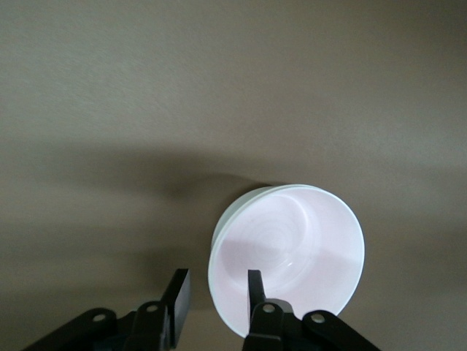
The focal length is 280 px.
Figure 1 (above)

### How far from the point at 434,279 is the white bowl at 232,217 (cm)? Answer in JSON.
{"result_cm": 28.3}

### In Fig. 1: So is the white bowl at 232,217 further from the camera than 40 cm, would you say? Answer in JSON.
{"result": false}

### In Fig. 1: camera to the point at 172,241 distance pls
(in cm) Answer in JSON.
{"result_cm": 22.8}

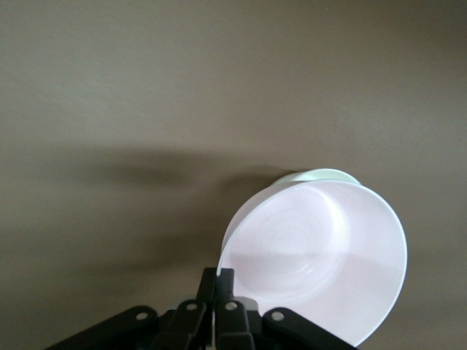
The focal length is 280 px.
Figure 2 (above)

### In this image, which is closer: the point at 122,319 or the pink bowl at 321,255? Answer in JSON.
{"result": "point at 122,319"}

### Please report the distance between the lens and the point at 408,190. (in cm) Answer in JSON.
{"result_cm": 35.2}

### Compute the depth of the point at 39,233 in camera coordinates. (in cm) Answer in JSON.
{"result_cm": 24.2}

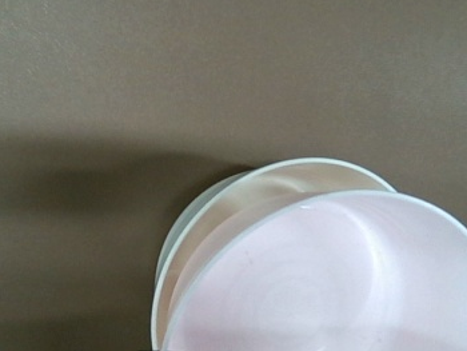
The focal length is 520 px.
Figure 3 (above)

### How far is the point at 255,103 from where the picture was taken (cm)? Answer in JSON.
{"result_cm": 23.2}

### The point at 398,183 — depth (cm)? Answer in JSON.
{"result_cm": 26.7}

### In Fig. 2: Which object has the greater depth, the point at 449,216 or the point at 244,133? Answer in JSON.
{"result": "point at 449,216"}

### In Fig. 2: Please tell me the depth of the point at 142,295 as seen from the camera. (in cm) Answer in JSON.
{"result_cm": 28.0}

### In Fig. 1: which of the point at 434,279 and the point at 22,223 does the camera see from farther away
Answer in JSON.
{"result": "point at 434,279"}

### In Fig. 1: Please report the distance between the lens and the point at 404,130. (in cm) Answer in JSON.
{"result_cm": 27.1}

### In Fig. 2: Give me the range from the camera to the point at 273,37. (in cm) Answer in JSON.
{"result_cm": 26.5}

